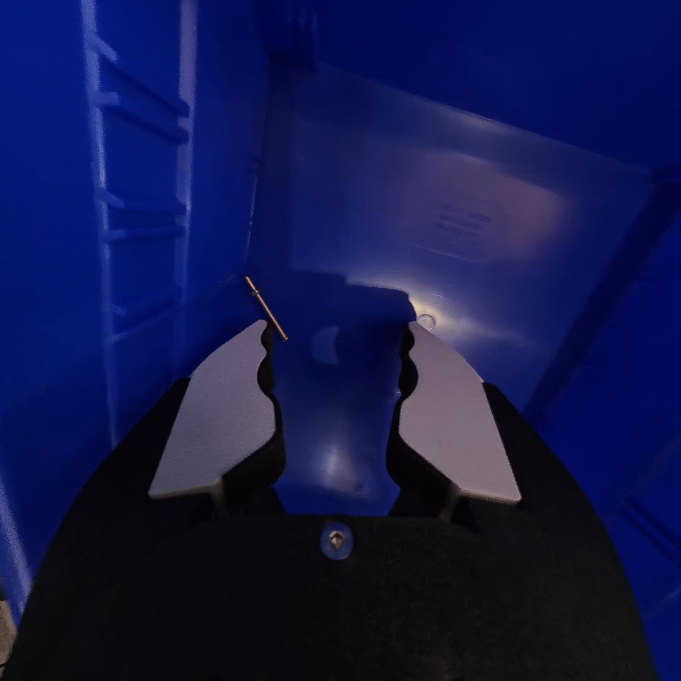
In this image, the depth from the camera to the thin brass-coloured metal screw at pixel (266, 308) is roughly 14.2 cm.
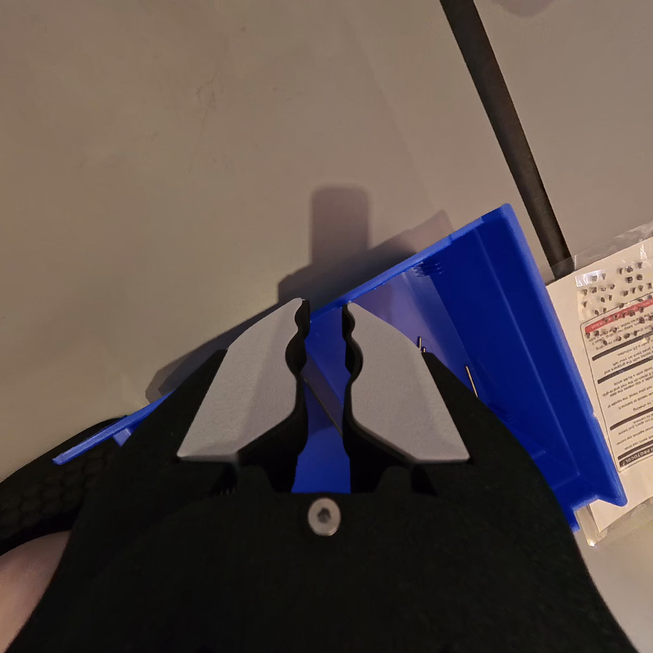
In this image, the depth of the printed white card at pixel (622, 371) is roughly 27.8 cm.
